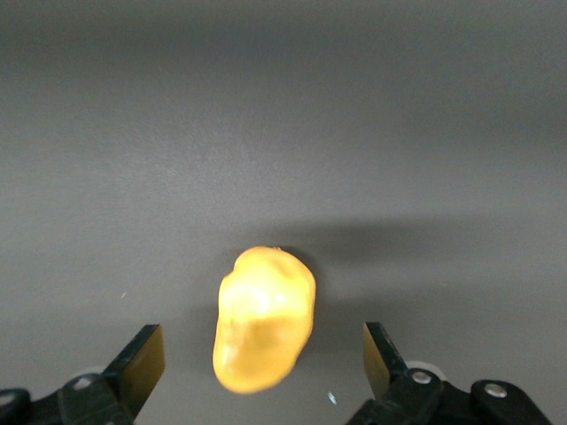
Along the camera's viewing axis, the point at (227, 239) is 24.5cm out.
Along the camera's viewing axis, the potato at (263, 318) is 19.9cm out.
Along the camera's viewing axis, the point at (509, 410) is 8.9cm out.
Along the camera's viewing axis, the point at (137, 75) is 23.8cm out.
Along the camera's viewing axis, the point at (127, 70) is 23.8cm out.
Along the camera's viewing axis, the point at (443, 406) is 9.9cm out.
